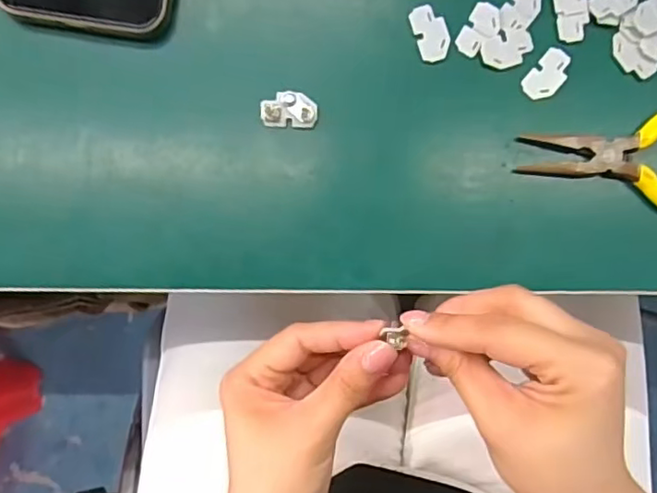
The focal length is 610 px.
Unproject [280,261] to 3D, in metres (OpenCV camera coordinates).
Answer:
(-0.022, 0.008, 0.300)

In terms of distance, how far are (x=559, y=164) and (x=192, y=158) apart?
0.583ft

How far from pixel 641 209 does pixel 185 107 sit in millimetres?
230

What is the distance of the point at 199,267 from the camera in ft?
0.992

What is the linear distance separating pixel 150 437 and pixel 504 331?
0.361m

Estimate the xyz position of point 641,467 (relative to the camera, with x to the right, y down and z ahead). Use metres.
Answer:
(0.267, 0.188, 0.483)

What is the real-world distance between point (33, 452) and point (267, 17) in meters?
0.973

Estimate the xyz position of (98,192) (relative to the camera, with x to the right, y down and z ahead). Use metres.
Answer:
(-0.109, -0.025, 0.305)

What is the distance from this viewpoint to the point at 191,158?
30.5cm

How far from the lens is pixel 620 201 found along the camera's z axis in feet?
0.968

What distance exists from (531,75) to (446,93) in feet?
0.144

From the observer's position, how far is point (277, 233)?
0.300m

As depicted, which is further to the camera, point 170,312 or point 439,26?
point 170,312

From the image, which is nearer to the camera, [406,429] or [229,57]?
[229,57]

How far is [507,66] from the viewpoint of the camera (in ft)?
0.987

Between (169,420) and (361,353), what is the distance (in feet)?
0.920

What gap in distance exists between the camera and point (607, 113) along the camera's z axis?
0.297 metres

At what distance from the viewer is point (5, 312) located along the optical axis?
2.185 feet

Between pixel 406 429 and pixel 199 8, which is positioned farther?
pixel 406 429

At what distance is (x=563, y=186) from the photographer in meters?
0.294

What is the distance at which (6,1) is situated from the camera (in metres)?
0.305
